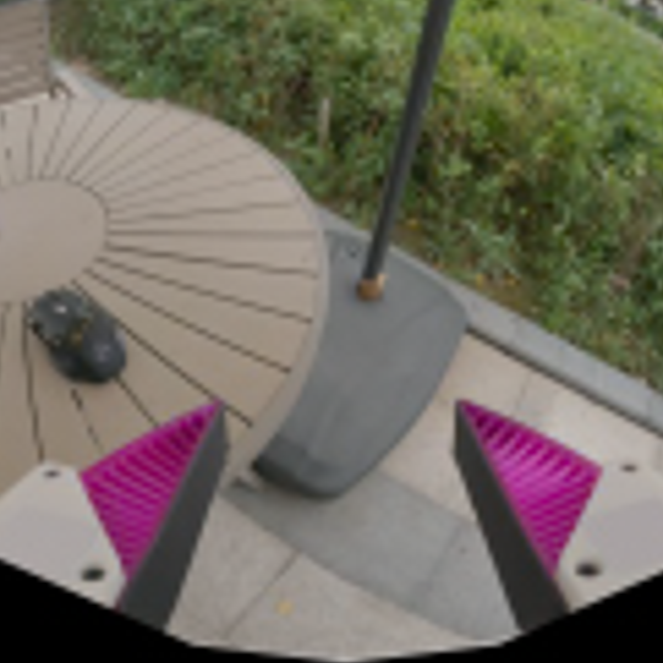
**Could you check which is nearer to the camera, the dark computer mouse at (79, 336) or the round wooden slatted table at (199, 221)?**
the dark computer mouse

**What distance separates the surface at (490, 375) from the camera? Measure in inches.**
61.7 inches

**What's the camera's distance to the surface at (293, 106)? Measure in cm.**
192.2 centimeters

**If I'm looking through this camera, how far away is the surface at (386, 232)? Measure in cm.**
126.2 centimeters

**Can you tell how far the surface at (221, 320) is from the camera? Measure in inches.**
20.4 inches

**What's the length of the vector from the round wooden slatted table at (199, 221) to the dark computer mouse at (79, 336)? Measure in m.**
0.254 meters

